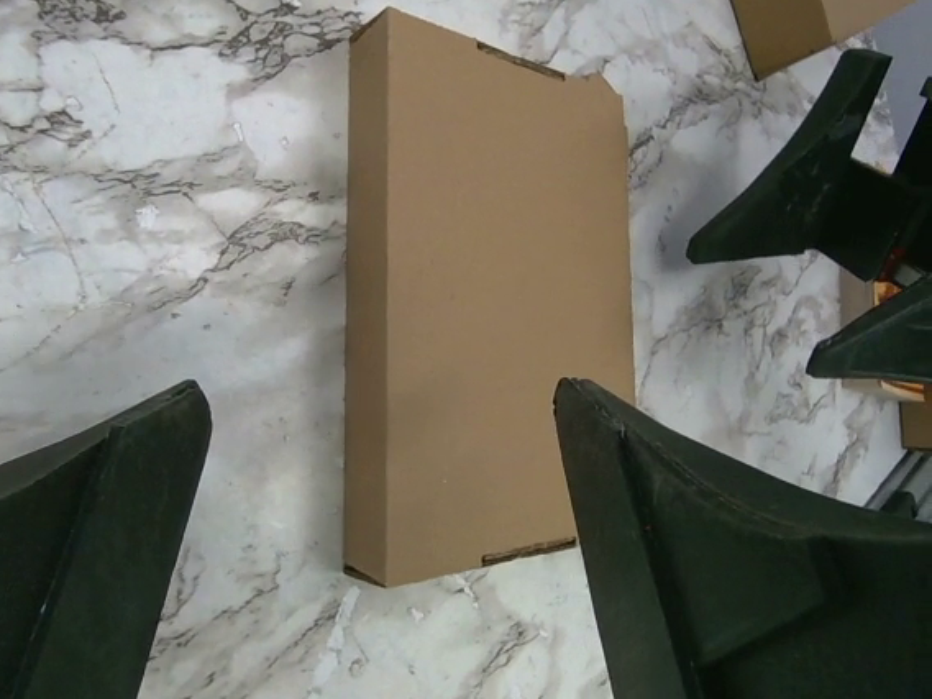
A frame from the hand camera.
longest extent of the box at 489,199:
7.7 inches
